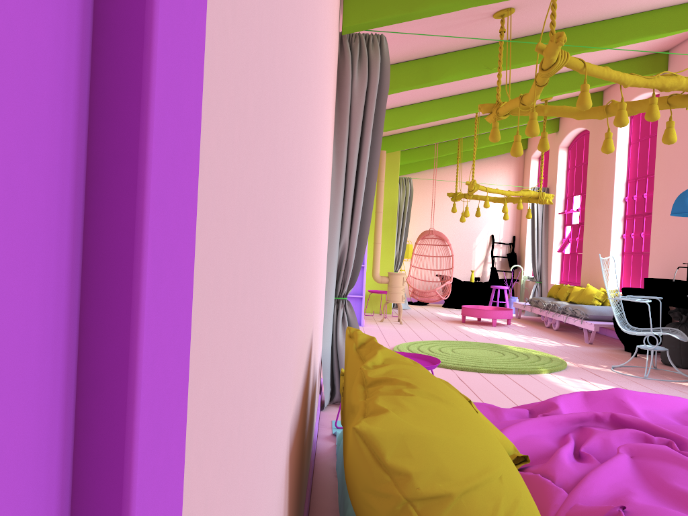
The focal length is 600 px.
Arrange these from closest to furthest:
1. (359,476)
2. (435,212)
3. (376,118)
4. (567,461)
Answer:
(359,476) < (567,461) < (376,118) < (435,212)

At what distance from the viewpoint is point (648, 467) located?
2.09 meters

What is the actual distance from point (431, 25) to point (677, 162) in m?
4.52

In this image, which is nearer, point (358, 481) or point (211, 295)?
point (211, 295)

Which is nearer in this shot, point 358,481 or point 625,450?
point 358,481

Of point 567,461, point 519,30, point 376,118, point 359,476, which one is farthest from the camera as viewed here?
point 519,30

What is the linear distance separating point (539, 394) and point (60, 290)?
5184mm

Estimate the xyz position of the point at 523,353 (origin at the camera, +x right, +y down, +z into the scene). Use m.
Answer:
(2.07, 1.03, 6.88)

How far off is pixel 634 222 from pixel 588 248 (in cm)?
126

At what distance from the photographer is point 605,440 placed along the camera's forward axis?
7.77 ft

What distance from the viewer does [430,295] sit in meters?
10.5

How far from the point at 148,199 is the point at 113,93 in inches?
1.6

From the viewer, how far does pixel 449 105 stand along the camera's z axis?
819 centimetres

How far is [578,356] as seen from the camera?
23.7ft

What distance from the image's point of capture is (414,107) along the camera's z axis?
8189 mm

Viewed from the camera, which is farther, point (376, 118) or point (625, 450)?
point (376, 118)

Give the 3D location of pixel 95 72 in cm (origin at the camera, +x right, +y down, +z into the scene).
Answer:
(-9, -7, 21)

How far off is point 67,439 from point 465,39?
622cm

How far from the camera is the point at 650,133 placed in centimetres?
902

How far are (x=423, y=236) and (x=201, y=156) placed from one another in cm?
1068

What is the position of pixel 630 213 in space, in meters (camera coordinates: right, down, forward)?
(4.57, -0.82, 9.50)

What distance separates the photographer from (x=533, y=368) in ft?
19.5

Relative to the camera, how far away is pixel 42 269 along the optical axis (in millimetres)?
186
